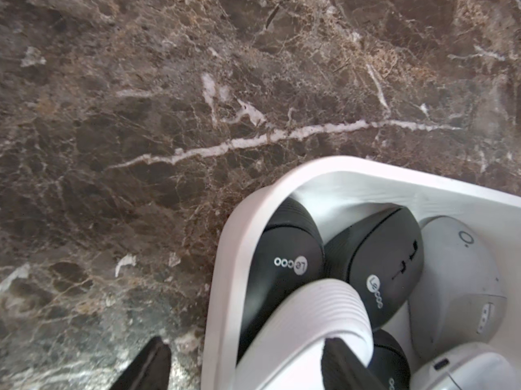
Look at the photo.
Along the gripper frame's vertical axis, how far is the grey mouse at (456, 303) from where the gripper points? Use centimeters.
For the arm to point straight at the grey mouse at (456, 303), its up/down shift in the gripper's frame is 5.8 cm down.
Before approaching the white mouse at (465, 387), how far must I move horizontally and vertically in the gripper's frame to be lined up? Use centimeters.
The gripper should go 12.7 cm to the right and 7.6 cm down.
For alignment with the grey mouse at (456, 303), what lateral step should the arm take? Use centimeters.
About 14.4 cm to the right, I think.
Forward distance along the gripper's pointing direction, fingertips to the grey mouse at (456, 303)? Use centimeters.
Around 7.3 cm to go.
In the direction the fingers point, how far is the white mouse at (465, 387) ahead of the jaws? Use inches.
About 1.3 in, forward only.
